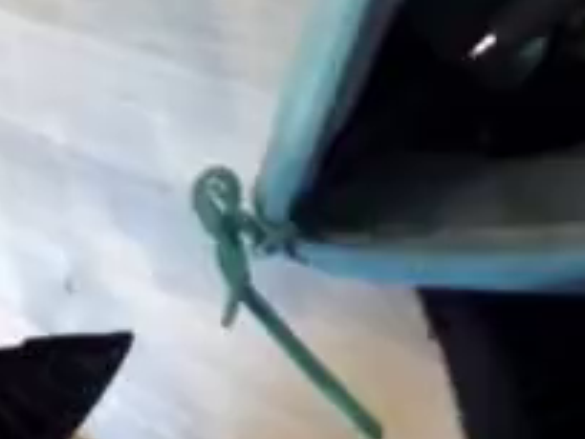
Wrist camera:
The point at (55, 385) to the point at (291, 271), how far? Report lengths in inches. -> Estimated: 3.9 inches.
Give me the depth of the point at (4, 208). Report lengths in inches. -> It's about 16.4 inches away.
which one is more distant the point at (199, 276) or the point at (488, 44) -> The point at (199, 276) is deeper.
